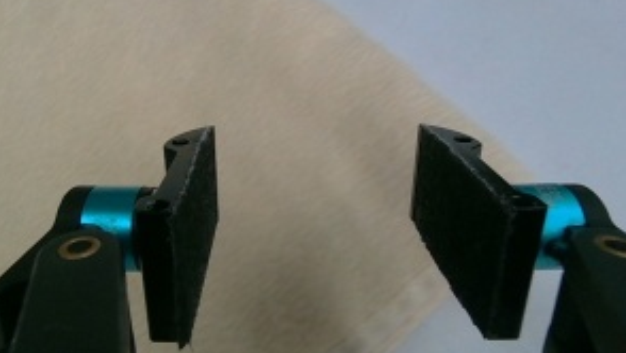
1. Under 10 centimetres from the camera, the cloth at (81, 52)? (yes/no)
No.
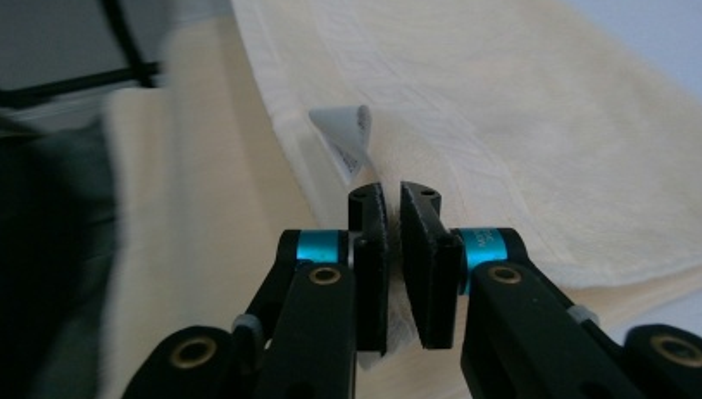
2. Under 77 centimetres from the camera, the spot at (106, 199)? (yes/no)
Yes.
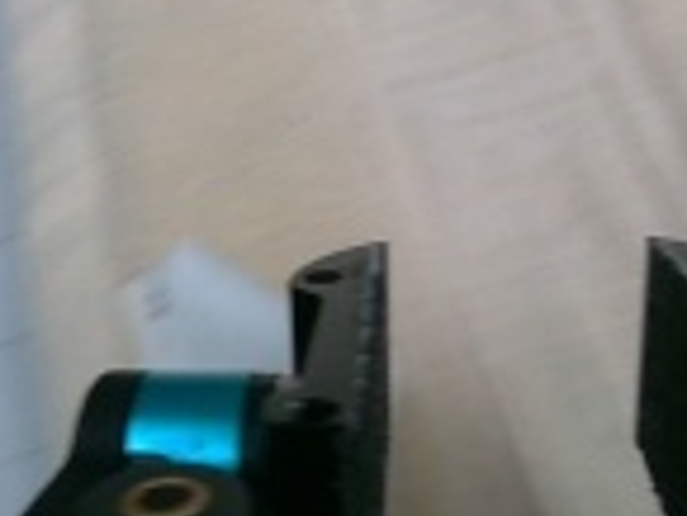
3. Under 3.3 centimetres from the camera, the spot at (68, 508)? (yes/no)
No.
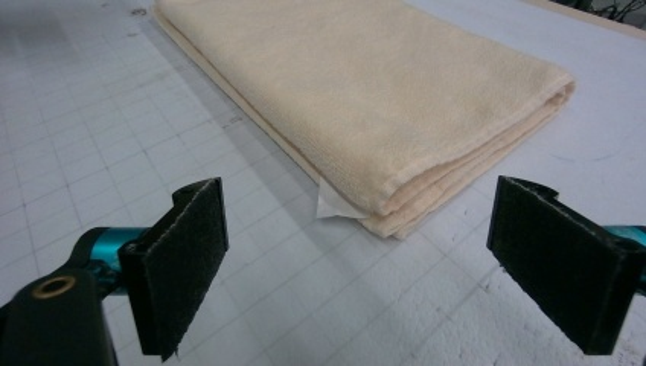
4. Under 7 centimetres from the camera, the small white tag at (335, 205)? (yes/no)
No.
